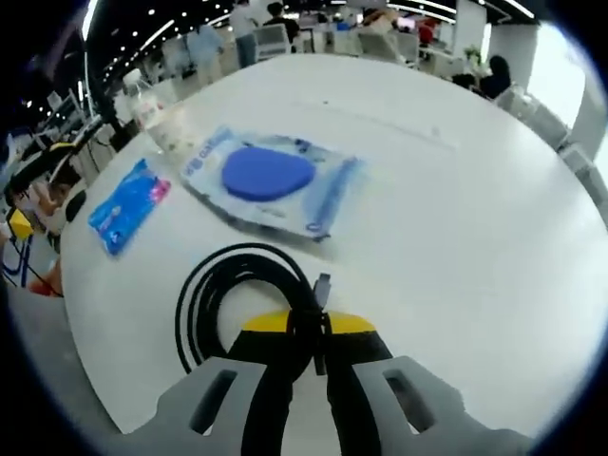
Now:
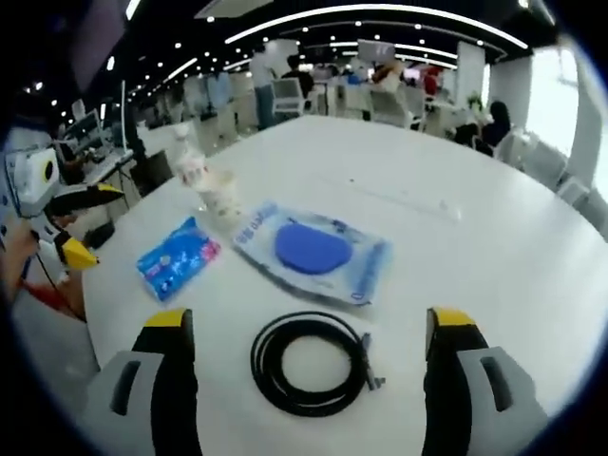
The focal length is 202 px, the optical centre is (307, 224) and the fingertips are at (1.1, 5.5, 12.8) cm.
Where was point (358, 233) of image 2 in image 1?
[324, 151]
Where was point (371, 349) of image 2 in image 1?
[330, 296]
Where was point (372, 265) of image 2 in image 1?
[338, 184]
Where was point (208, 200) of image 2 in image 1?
[156, 136]
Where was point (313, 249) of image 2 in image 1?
[265, 171]
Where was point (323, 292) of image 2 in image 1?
[270, 222]
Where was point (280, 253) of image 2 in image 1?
[226, 179]
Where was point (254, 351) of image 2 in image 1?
[183, 298]
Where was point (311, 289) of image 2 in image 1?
[255, 219]
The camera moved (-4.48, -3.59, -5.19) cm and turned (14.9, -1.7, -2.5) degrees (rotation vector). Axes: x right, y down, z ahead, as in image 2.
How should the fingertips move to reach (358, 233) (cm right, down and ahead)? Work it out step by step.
In image 1: (324, 151)
Lens distortion: small
With the camera's turn undone = (324, 151) rotated by (-14.9, 1.7, 2.5) degrees = (331, 207)
Parallax in x = 331 − 358 = -27 px
Pixels from centre = 331 − 307 = 24 px
Depth = (focal length × move right − pixels from centre × move ahead) ÷ parallax = (202 × (-4.48) − 24 × (-5.19)) ÷ (-27) = (-904.96 − (-124.56)) ÷ (-27) = -780.4 ÷ (-27) = 28.9 cm
Right of the camera = (x − centre x) × depth ÷ focal length = (358 − 307) × 28.9 ÷ 202 = 7.3 cm
Down from the camera = (y − centre y) × depth ÷ focal length = (233 − 224) × 28.9 ÷ 202 = 1.3 cm
Offset = (right, down, depth) − fingertips = (7.3, 1.3, 28.9) − (1.1, 5.5, 12.8) = (6.2, -4.2, 16.1) cm
Is that point where the fingertips would close? no
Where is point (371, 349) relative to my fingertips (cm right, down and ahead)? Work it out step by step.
In image 1: (330, 296)
Lens distortion: too large to triangulate
Estimated depth ≈ 16.9 cm
Right of the camera ≈ 6.5 cm
Down from the camera ≈ 12.7 cm
Offset = (right, down, depth) − fingertips = (6.5, 12.7, 16.9) − (1.1, 5.5, 12.8) = (5.4, 7.2, 4.1) cm
Is that point where the fingertips would close? no
